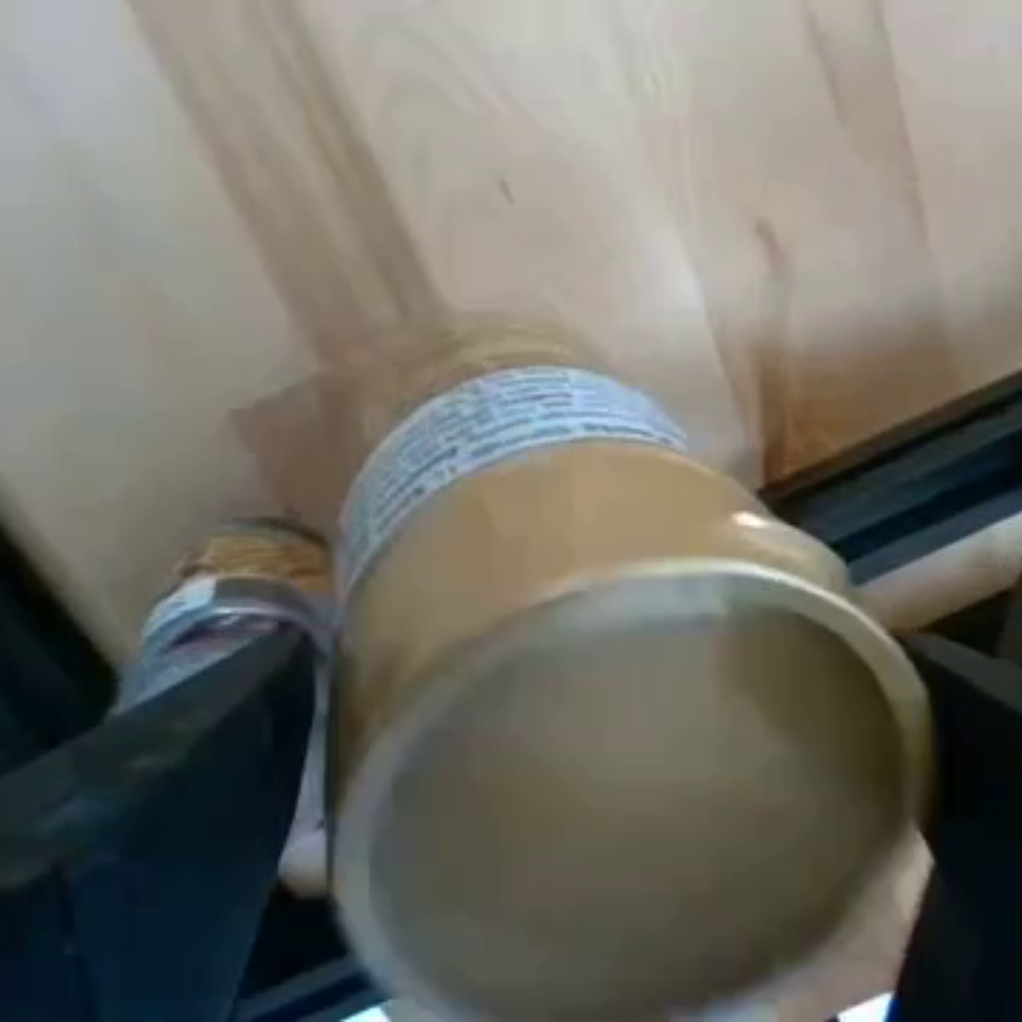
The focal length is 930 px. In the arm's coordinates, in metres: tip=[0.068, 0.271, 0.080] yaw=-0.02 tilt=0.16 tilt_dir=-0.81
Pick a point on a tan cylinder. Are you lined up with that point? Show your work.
Tan cylinder: at (600, 708)
Spot straight below the gripper: (612, 666)
Error right in the picture ≈ -0.006 m
Error up in the picture ≈ 0.014 m (measured in the arm's xy plane; from this camera angle, the point appears below the landing spot)
Picture right, in the arm's axes = (cos(yaw), sin(yaw)) = (cos(-0.02), sin(-0.02)) = (1.000, -0.020)
Picture up, in the arm's axes = (-sin(yaw), cos(yaw)) = (0.020, 1.000)
Move = error right * picture right + error up * picture up = -0.006 * (1.000, -0.020) + 0.014 * (0.020, 1.000) = (-0.006, 0.014) m
Goal = tip + move = (0.068, 0.271) + (-0.006, 0.014) = (0.062, 0.285) m
Distance to move = sqrt((-0.006)^2 + 0.014^2) = 0.015 m
Lined up (within 0.02 m)? 0.015 < 0.02, so yes
